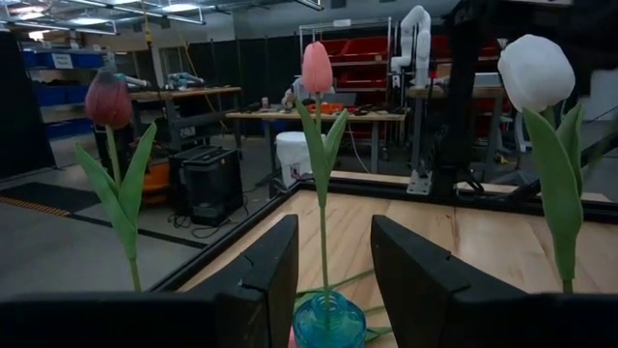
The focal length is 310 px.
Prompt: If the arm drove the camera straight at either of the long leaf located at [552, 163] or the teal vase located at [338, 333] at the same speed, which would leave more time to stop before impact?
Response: The teal vase

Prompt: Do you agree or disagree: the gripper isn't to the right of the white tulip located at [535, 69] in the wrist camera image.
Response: Agree

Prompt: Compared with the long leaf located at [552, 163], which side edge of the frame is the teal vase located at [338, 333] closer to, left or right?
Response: Left

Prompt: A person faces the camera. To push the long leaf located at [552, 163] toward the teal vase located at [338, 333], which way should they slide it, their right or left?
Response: Right

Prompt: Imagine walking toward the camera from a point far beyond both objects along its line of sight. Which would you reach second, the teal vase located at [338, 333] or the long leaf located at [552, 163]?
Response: The long leaf

